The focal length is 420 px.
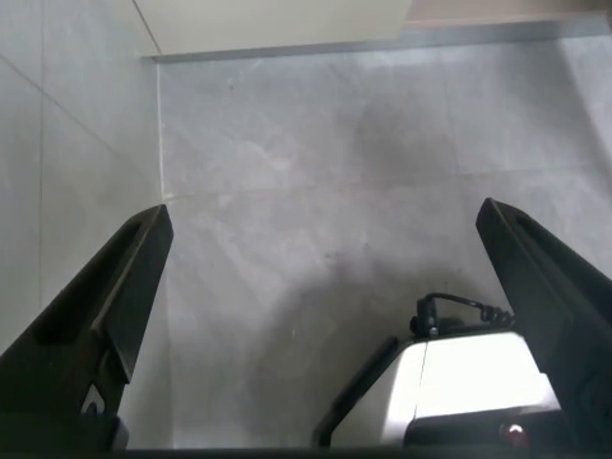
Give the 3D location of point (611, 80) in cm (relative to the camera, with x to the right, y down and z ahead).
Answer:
(63.4, -30.8, 87.8)

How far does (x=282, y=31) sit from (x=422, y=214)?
15.82 inches

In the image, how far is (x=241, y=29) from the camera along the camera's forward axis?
636 mm

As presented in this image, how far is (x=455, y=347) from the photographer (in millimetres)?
503

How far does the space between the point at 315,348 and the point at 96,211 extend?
434 mm

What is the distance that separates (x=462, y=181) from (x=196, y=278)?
0.526m

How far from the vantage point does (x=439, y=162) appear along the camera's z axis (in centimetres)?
80.5

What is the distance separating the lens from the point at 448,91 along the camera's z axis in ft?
2.737

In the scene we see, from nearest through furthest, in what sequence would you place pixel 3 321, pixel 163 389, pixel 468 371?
1. pixel 3 321
2. pixel 468 371
3. pixel 163 389

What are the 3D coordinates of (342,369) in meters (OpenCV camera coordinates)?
(0.064, 0.247, 0.738)

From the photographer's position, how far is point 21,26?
363mm

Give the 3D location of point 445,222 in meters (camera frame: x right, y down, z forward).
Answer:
(0.259, -0.013, 0.785)

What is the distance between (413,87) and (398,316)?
44.5 cm

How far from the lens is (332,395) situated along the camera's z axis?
732 millimetres

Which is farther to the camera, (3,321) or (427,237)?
(427,237)

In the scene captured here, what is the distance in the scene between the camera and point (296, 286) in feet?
2.462

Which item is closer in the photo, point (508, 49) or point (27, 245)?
point (27, 245)

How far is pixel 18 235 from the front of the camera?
0.341 meters

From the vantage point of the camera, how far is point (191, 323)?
0.730m

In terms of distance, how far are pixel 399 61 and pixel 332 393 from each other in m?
0.642

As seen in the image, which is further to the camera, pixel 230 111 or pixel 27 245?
pixel 230 111

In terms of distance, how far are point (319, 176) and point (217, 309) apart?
304 mm

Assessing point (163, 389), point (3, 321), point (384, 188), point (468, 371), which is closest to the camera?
point (3, 321)
